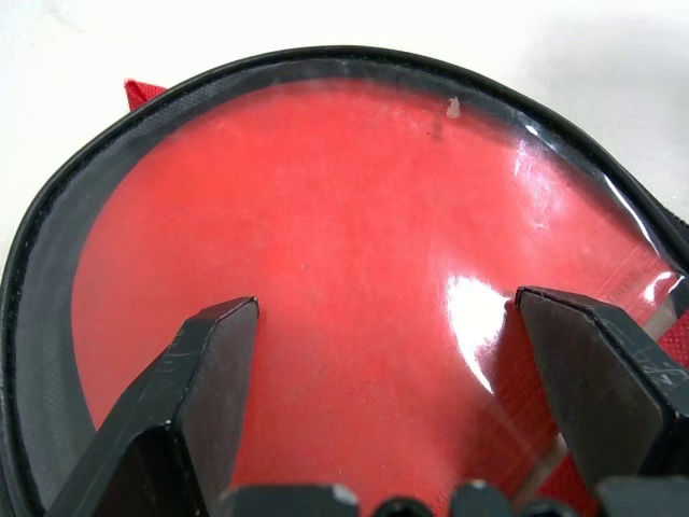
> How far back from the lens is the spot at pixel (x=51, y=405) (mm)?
94
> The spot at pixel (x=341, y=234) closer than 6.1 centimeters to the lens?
No.
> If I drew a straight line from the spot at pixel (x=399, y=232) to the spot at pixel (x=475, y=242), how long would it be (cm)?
2.1
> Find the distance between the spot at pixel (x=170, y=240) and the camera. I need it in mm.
120
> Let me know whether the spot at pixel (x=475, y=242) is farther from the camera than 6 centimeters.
Yes.
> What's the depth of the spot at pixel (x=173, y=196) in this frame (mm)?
125
